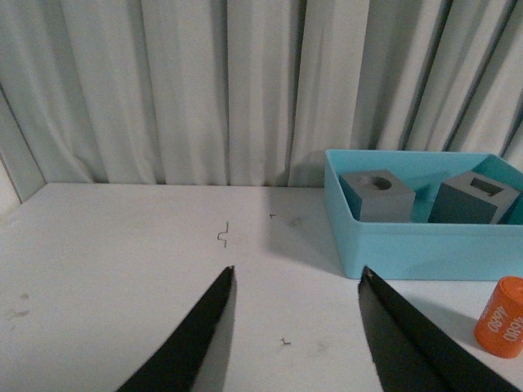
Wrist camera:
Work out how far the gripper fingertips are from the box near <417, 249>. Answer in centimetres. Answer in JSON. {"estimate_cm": 37.4}
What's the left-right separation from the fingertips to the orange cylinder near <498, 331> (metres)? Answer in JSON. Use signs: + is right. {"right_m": 0.244}
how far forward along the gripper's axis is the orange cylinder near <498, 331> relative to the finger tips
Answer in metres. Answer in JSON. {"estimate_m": 0.151}
